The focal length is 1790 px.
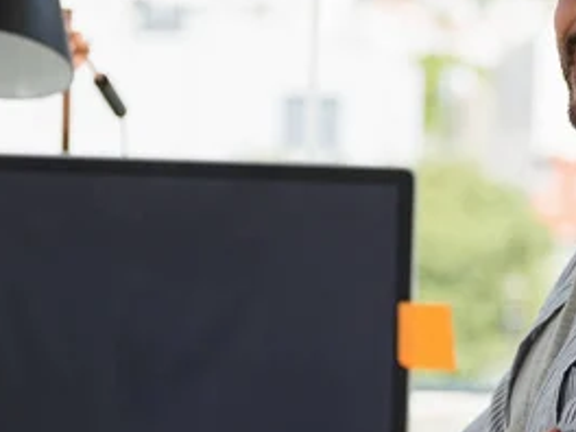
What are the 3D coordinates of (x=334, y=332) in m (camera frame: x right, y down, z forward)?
(0.06, 0.15, 2.37)

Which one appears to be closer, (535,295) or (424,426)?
(424,426)

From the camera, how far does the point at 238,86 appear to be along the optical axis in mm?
4837

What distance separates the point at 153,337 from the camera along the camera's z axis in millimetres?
2379

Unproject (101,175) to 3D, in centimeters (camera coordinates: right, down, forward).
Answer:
(-25, -5, 240)

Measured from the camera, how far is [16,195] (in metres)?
2.41

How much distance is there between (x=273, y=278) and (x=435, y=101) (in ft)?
26.7

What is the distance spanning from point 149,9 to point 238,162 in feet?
9.97

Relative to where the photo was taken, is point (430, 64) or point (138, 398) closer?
point (138, 398)

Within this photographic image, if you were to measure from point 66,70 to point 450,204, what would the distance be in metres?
8.86

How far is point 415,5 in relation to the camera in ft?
29.9

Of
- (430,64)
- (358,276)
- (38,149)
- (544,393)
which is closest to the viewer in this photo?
(544,393)

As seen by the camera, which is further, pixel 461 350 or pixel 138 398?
pixel 461 350

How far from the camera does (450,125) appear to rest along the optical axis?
34.4ft

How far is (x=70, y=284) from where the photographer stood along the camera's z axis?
2.39 meters

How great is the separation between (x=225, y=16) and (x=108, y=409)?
2410mm

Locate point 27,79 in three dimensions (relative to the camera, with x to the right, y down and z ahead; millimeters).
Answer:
(-361, -189, 2514)

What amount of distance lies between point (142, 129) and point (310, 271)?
213 cm

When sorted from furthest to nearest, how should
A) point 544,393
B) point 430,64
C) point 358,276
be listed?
point 430,64
point 358,276
point 544,393

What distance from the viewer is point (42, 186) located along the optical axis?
2.41 meters

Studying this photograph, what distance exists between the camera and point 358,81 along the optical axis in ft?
27.8

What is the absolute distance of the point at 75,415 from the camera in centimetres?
238

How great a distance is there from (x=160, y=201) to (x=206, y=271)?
11 centimetres
